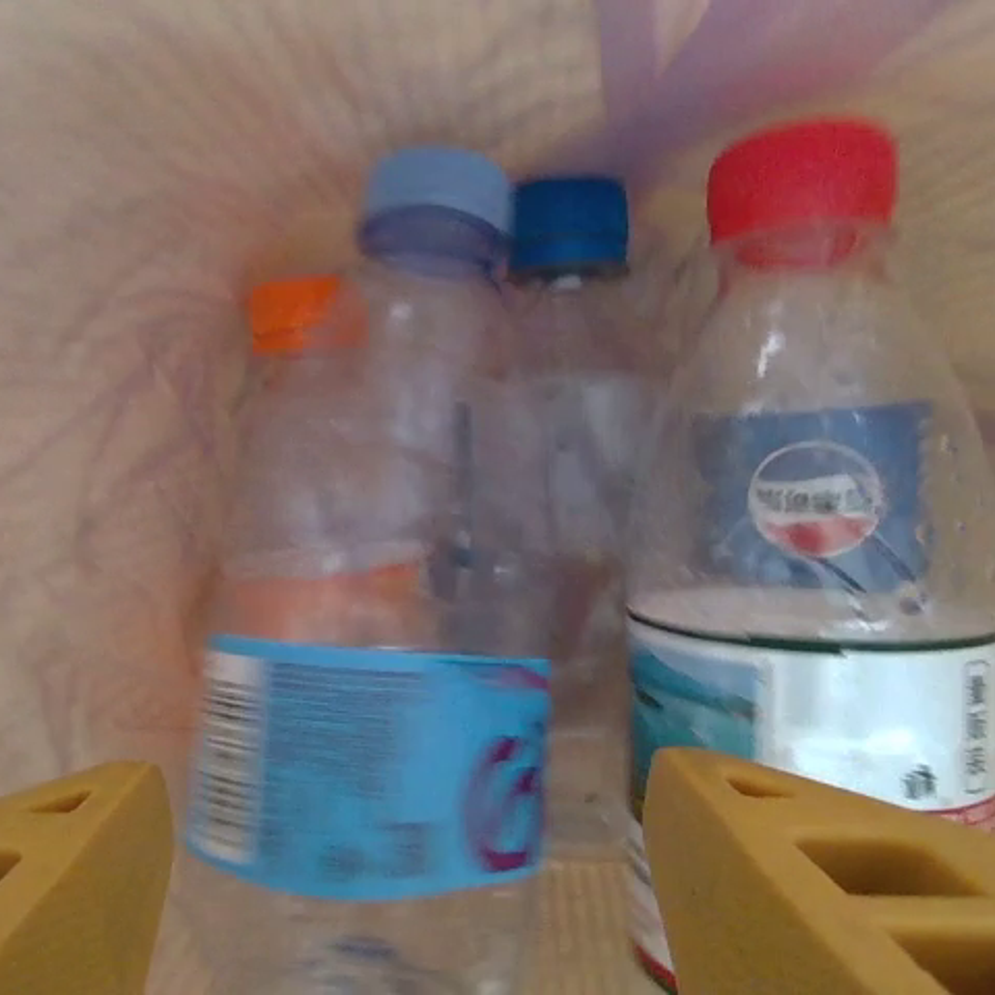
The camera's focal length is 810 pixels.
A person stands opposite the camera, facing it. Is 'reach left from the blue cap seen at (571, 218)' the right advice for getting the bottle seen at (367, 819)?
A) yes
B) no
B) no
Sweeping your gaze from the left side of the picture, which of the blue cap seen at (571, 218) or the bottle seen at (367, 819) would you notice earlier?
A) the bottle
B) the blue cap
A) the bottle
